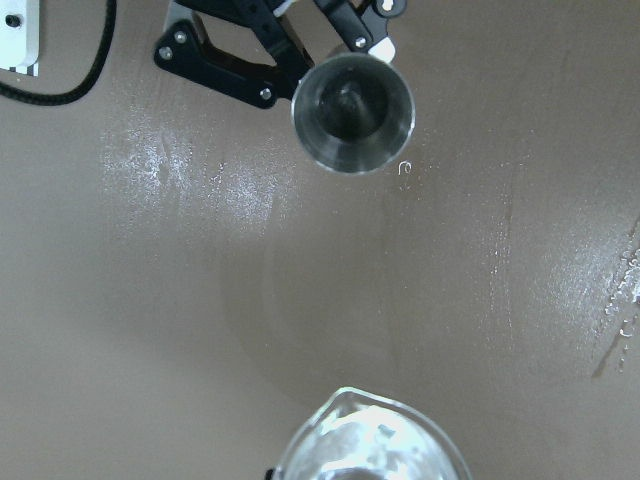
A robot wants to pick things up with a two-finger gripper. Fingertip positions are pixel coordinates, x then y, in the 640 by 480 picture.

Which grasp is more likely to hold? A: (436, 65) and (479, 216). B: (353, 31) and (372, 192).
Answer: B

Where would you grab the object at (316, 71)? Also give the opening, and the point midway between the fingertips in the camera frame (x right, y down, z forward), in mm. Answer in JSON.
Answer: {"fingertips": [[340, 33], [380, 189]], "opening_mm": 68, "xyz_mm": [18, -54, 201]}

